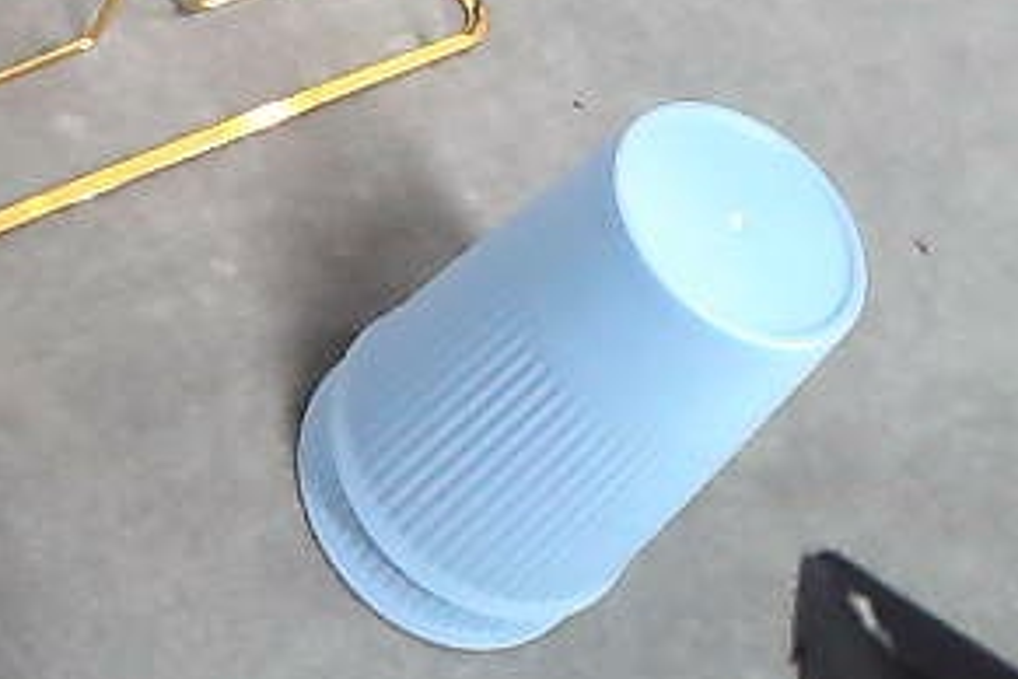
In this picture, how far from the camera is the blue ribbed cup at column 512, row 428 in metres? Leave out the unit.
Answer: 0.320
width check, the blue ribbed cup at column 512, row 428 vs 0.03 m: is it wider
Answer: Yes.
